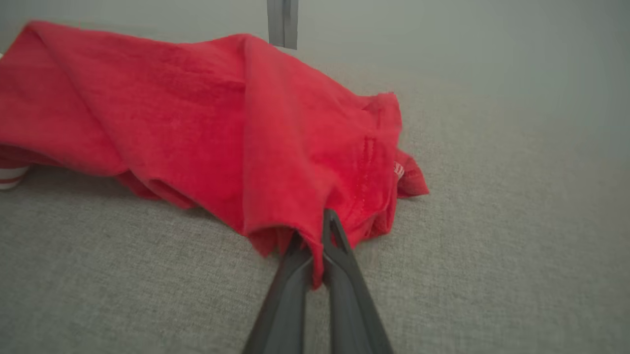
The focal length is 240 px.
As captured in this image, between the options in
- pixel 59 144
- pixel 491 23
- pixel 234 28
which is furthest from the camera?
pixel 234 28

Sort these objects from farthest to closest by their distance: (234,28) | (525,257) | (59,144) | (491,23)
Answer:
(234,28) → (491,23) → (525,257) → (59,144)

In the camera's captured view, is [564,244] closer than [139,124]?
No

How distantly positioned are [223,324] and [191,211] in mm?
65

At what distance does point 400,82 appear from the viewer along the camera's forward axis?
289 millimetres

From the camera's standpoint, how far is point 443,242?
0.478ft

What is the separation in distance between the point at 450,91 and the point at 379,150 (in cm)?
23.0

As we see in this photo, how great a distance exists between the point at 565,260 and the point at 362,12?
0.569 metres

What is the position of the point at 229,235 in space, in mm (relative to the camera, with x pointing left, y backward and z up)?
(47, -134, -21)

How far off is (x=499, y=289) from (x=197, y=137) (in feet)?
0.614

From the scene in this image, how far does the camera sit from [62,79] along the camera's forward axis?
0.120m

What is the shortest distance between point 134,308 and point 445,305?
15.1cm

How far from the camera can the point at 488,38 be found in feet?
1.563

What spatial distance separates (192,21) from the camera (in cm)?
60.5

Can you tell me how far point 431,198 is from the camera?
0.542 feet

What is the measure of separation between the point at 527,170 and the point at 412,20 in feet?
1.488

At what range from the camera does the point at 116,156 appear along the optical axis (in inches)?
4.75

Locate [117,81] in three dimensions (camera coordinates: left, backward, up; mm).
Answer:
(103, -124, 61)

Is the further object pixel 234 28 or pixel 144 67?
pixel 234 28

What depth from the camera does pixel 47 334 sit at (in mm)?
102

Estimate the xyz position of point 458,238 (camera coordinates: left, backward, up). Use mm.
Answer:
(-89, -149, -26)

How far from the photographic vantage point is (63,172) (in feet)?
0.490
